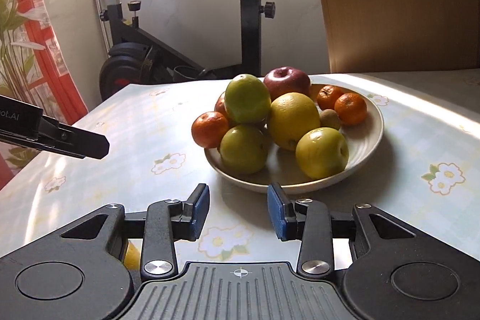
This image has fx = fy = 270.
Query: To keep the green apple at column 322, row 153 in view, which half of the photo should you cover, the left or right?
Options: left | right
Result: left
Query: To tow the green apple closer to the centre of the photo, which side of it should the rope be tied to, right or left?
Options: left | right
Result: left
